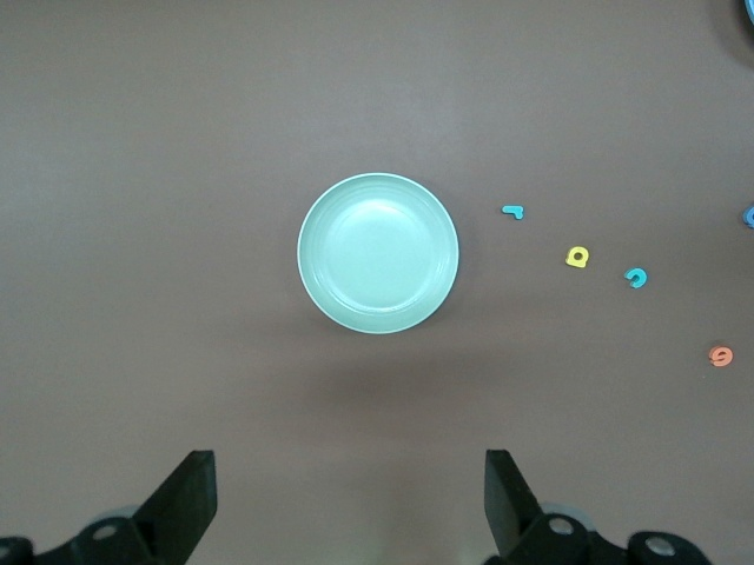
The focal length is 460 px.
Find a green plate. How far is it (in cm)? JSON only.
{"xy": [378, 240], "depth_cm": 57.3}
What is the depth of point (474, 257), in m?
0.58
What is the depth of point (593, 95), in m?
0.54
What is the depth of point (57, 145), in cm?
57.3
